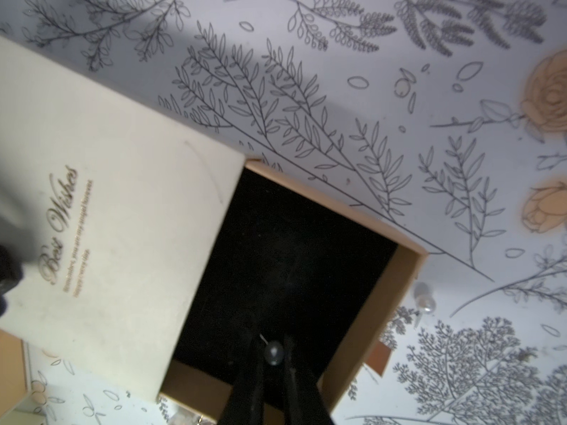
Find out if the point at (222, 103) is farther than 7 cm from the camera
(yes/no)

Yes.

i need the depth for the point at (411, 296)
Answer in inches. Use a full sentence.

The range from the camera to the point at (411, 296) is 4.4 in.

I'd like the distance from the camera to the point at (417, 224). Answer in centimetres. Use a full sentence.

The point at (417, 224) lies at roughly 10.4 cm from the camera.

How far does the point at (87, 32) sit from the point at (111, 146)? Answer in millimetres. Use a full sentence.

The point at (111, 146) and the point at (87, 32) are 65 mm apart.

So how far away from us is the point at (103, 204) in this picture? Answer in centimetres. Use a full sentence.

Seen from the camera, the point at (103, 204) lies at a depth of 7.4 cm.

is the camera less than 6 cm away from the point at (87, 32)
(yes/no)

No.

